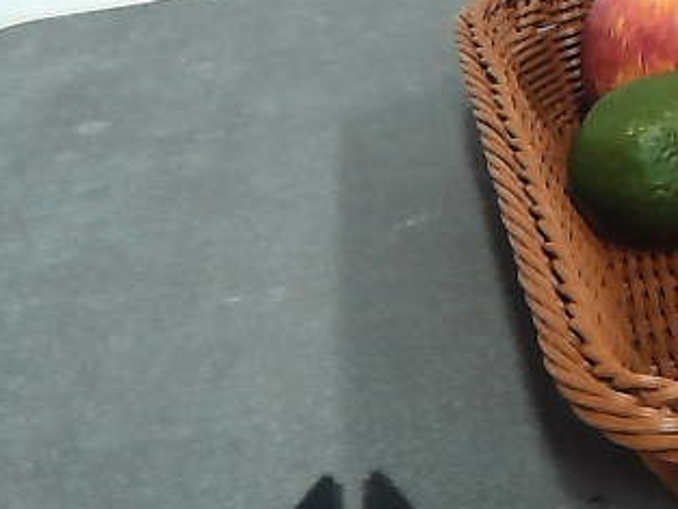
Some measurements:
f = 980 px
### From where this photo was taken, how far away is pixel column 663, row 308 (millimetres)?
312 millimetres

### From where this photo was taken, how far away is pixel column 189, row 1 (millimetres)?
715 millimetres

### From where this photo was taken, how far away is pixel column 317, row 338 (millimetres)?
346 millimetres

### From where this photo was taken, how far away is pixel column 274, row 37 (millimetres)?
623 millimetres

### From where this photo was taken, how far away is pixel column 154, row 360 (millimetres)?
350 millimetres

